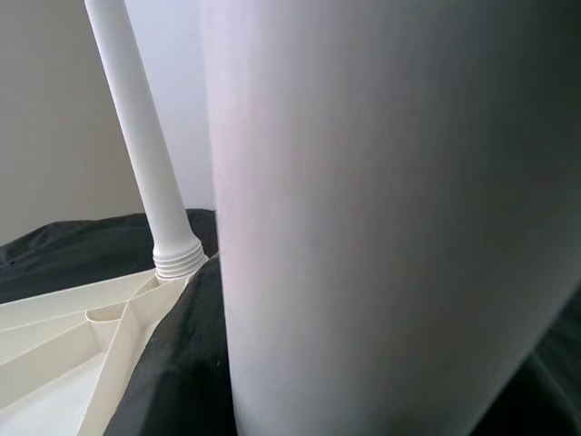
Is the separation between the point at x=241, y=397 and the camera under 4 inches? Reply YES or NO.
YES.

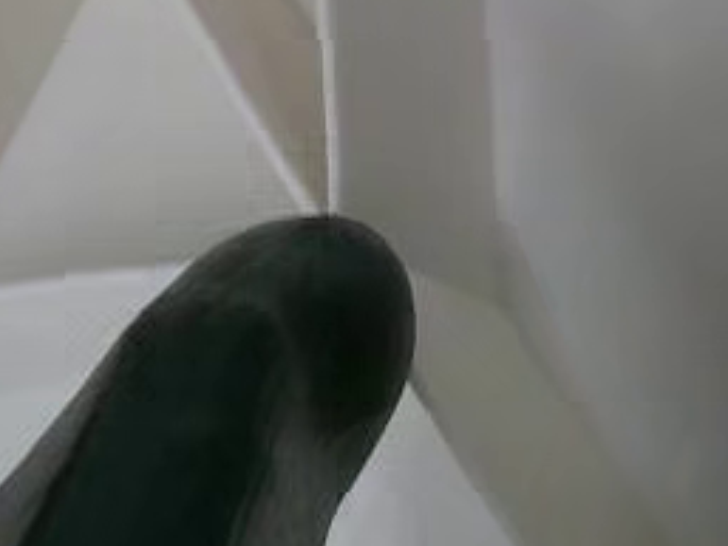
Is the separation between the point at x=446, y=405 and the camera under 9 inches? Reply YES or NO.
YES.

